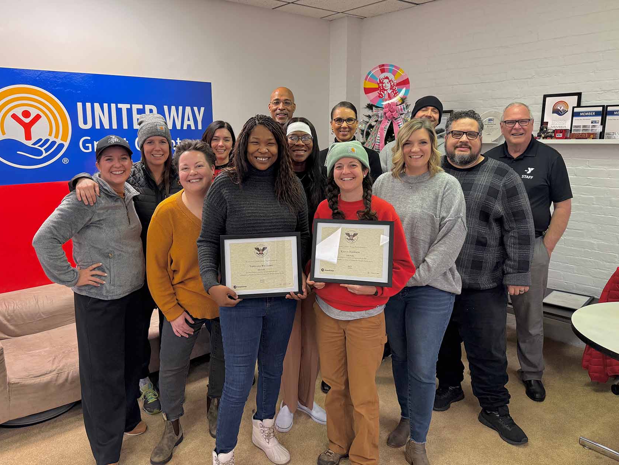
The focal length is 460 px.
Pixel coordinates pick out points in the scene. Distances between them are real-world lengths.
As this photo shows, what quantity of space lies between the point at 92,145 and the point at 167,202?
221 cm

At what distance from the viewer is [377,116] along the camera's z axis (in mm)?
4293

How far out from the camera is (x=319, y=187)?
8.29 ft

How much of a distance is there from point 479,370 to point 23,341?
2.93 meters

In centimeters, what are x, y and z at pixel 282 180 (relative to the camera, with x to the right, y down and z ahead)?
(-12, -23, 205)

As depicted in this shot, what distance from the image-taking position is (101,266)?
2.12 meters

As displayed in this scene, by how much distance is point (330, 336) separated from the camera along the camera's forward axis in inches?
85.2

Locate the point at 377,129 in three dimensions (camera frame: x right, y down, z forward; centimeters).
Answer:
(62, -93, 424)

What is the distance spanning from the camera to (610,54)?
3.69 metres

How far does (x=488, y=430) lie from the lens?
273 centimetres

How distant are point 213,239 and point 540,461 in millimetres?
2067

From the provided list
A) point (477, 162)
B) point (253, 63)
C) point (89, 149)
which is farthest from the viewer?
point (253, 63)

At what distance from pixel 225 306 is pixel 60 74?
2.82 metres

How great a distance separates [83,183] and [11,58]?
2215mm

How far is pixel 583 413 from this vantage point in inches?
115

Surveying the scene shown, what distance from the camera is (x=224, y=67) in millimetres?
4783

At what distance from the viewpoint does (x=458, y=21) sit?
468 centimetres

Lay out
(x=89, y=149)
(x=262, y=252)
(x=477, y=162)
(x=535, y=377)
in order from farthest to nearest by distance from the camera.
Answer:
(x=89, y=149) > (x=535, y=377) > (x=477, y=162) > (x=262, y=252)

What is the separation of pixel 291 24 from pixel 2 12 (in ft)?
9.44

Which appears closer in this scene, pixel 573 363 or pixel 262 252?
pixel 262 252

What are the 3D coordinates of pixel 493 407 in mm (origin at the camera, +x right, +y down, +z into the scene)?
(1081, 1028, 2739)

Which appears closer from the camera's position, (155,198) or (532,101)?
(155,198)

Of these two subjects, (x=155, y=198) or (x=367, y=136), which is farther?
(x=367, y=136)
